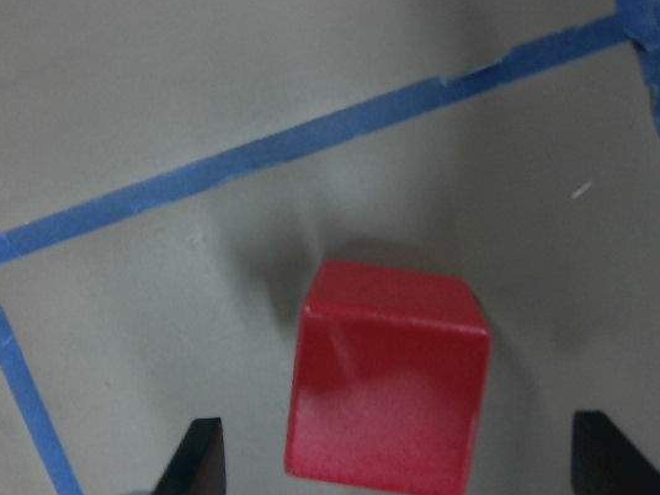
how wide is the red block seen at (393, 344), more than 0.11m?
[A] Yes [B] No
B

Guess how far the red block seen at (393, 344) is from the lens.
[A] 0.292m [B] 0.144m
B

